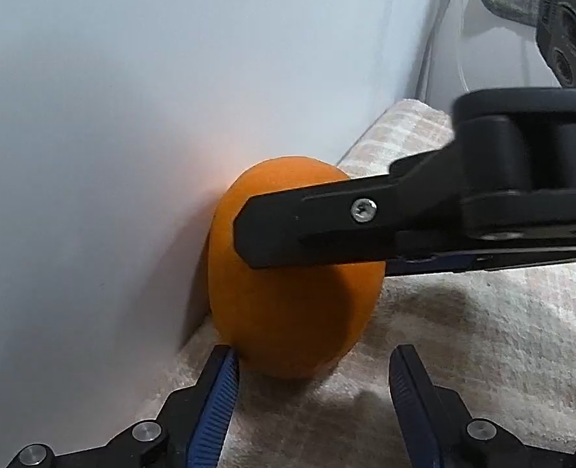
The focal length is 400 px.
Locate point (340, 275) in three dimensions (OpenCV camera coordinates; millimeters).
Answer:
(15, 12, 109)

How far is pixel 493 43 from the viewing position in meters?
0.425

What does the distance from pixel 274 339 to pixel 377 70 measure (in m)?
0.233

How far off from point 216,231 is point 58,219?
0.169ft

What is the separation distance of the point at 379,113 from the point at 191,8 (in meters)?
0.267

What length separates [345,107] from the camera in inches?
9.23

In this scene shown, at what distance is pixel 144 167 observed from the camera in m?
0.098

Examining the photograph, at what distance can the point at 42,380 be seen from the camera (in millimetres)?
83

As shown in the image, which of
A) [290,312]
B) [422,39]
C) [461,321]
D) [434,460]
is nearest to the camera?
[434,460]

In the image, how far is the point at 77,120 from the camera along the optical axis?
73mm

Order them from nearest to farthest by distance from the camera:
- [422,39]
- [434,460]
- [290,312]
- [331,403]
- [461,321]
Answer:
[434,460]
[290,312]
[331,403]
[461,321]
[422,39]

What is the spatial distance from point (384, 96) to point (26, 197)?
1.035ft

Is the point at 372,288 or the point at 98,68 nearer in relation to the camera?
the point at 98,68

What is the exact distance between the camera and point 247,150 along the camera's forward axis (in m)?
0.145

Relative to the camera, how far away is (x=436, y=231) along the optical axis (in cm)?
7.2

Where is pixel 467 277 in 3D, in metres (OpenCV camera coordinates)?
(0.090, 0.021, 0.185)

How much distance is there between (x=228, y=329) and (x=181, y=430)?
44 mm

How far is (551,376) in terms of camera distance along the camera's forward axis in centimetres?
14.0

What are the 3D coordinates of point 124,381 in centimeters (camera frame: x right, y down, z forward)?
(-5.4, 4.7, 11.6)

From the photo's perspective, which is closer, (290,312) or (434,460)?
(434,460)

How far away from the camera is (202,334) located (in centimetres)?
15.5

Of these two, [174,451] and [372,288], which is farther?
[372,288]

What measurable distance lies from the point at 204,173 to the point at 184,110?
26 mm
